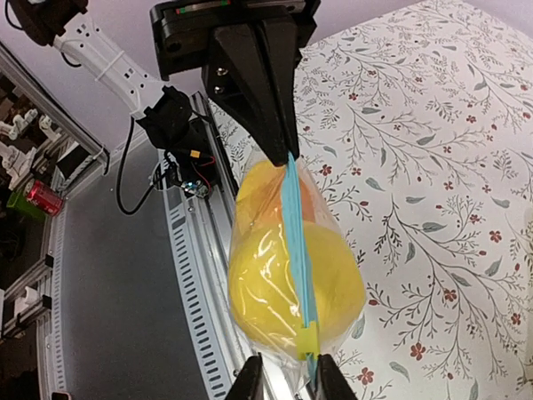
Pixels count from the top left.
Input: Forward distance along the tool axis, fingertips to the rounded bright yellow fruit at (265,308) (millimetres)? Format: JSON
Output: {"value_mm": 38}
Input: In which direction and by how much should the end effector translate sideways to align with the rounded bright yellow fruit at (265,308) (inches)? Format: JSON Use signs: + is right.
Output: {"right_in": -0.4}
